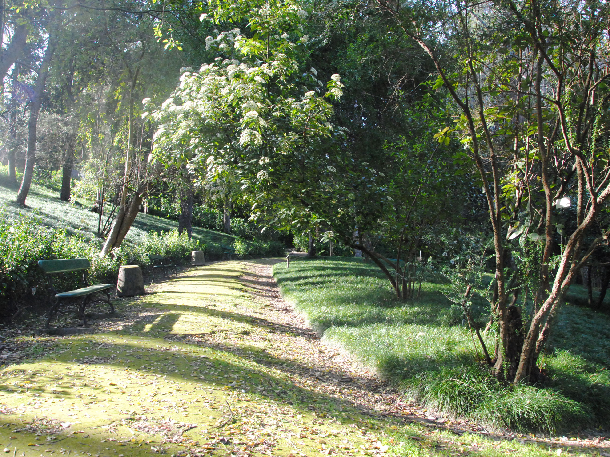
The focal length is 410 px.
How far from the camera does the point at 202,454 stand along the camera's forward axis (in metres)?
2.83

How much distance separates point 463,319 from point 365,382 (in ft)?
8.46

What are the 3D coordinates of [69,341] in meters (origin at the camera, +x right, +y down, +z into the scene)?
(-2.99, 1.43, 5.16)

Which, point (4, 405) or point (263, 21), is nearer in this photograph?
point (4, 405)

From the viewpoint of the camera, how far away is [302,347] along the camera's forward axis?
662 centimetres

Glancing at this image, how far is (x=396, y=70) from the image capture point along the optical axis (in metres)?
10.6

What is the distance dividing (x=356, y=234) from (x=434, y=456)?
6.34m

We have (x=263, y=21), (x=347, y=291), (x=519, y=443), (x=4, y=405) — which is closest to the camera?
(x=4, y=405)

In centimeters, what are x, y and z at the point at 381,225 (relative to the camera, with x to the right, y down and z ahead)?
(149, -7, 807)

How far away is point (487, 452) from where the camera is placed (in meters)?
3.46

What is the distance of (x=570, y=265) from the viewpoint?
4.16 meters

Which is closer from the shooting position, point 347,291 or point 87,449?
point 87,449

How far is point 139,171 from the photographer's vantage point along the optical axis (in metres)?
12.0

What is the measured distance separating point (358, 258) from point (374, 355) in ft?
60.4

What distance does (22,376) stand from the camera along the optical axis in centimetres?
383

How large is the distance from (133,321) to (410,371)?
14.7ft

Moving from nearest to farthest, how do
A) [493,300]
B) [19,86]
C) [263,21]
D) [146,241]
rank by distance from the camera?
[493,300]
[263,21]
[146,241]
[19,86]

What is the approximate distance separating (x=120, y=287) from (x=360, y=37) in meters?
7.52

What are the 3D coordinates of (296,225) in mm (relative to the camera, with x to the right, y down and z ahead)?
(-147, -57, 7350)

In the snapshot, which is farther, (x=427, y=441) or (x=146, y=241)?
(x=146, y=241)

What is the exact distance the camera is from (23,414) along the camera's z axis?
3081mm

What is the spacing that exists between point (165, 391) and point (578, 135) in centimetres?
466

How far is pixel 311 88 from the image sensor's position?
1091 centimetres
